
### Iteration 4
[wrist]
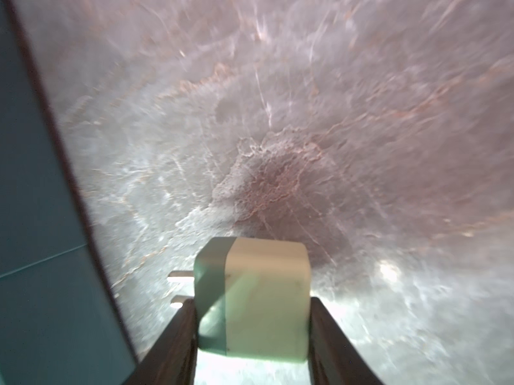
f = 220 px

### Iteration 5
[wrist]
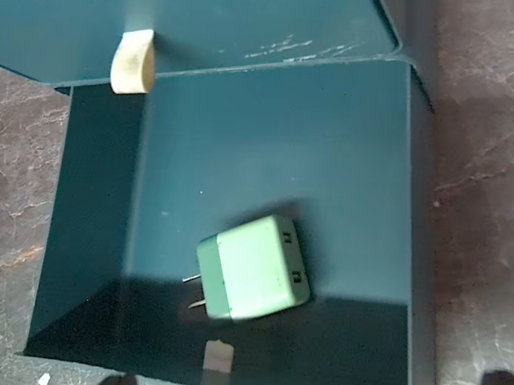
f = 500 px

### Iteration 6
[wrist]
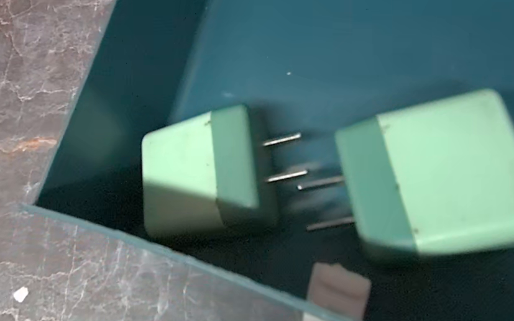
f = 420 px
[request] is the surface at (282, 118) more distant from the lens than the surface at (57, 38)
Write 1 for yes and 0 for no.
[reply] 0
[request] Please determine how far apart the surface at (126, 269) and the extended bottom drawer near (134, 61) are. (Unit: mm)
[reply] Best guess: 84mm.
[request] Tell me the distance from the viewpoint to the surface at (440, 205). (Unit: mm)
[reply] I'd say 121mm.
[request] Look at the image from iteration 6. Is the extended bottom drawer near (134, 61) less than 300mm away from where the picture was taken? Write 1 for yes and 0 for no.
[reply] 1
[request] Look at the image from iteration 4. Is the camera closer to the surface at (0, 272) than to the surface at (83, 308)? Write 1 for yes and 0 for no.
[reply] 1
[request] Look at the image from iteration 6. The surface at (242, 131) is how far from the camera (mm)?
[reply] 146mm from the camera.
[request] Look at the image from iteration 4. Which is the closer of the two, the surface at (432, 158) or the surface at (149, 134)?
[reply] Looks like the surface at (432, 158).
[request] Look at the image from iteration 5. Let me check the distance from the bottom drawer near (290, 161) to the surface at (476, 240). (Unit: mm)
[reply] I'd say 101mm.
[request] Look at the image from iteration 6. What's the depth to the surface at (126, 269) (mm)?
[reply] Maybe 177mm.
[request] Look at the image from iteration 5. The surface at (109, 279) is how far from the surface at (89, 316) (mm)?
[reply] They're about 21mm apart.
